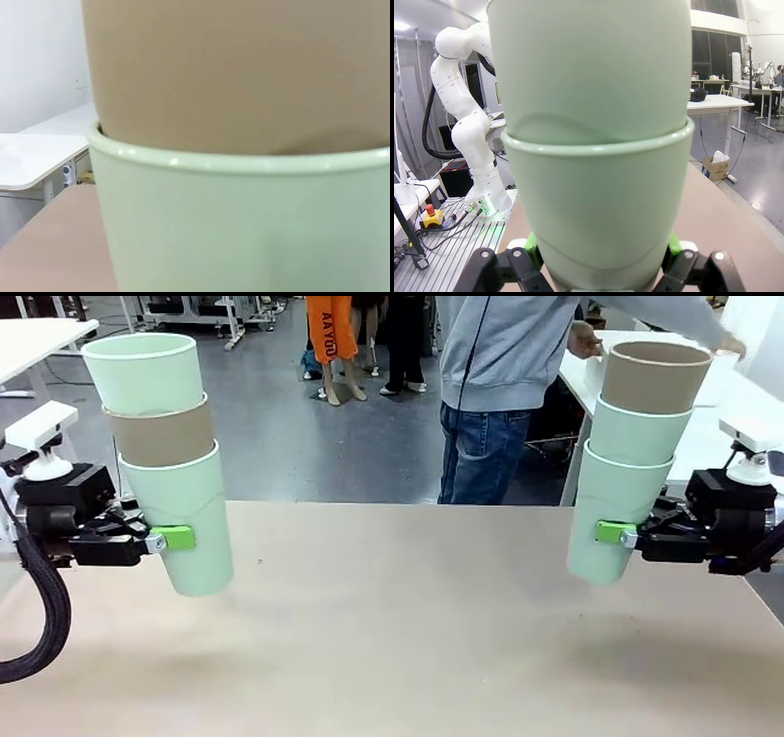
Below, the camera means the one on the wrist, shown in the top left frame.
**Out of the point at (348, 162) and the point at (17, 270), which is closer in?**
the point at (348, 162)

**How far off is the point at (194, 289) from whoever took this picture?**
approximately 0.073 metres

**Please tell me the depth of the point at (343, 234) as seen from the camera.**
approximately 0.066 metres

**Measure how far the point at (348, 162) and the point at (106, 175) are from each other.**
approximately 0.045 metres

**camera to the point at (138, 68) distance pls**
approximately 0.068 metres

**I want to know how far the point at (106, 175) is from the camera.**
approximately 0.076 metres

